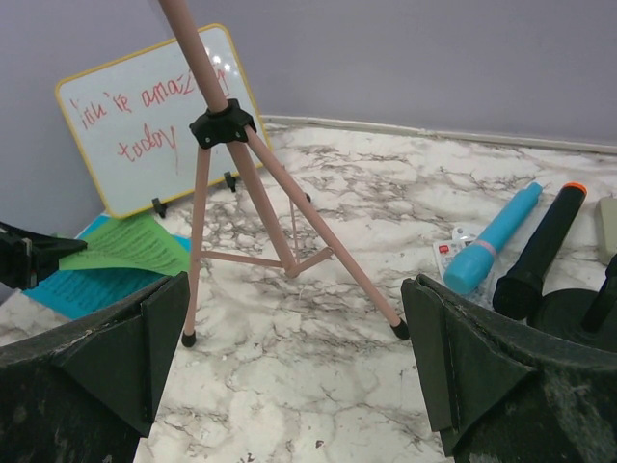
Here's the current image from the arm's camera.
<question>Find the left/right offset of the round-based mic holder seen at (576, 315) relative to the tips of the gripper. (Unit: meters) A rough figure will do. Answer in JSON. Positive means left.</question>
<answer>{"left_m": -0.30}</answer>
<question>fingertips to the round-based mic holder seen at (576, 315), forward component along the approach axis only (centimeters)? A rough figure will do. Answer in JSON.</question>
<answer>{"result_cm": 12}</answer>
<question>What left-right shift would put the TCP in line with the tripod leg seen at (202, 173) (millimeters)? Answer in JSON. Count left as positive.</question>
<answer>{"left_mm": 101}</answer>
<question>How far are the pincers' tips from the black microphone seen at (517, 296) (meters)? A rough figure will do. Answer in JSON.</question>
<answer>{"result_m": 0.37}</answer>
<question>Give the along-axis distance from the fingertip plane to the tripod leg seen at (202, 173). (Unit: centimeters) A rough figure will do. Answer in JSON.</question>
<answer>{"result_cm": 21}</answer>
